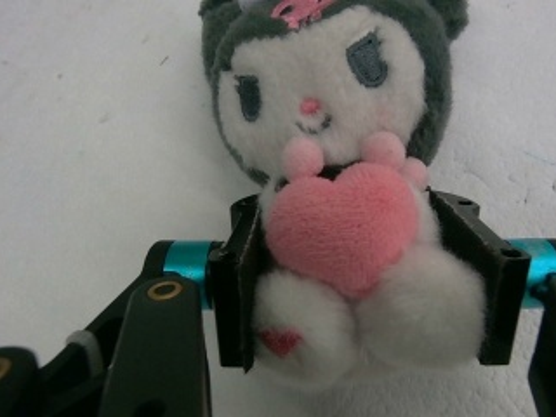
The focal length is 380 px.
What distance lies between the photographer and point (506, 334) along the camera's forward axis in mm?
69

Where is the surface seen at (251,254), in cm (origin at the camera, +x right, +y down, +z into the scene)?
(-0.5, 0.9, 7.7)

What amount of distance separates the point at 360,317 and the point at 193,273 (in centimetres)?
3.4

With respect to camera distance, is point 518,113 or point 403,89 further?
point 518,113

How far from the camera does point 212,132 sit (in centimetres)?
13.9

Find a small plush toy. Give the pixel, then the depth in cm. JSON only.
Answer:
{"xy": [325, 105], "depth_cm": 8.1}

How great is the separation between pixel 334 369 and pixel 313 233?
2.5 cm

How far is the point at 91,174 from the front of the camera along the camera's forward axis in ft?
0.466

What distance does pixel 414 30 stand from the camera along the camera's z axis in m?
0.080

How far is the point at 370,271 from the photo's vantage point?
0.210 feet

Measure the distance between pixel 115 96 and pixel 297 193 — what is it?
0.114 meters

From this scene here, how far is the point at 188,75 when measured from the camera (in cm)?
14.9

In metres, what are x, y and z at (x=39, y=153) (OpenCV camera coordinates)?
(-0.089, -0.020, 0.149)

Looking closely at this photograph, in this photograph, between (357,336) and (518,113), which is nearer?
(357,336)

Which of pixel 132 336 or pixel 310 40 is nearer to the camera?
pixel 132 336

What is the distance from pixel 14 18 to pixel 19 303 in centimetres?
12.5

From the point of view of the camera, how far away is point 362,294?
0.067 m

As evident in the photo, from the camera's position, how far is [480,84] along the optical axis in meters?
0.130
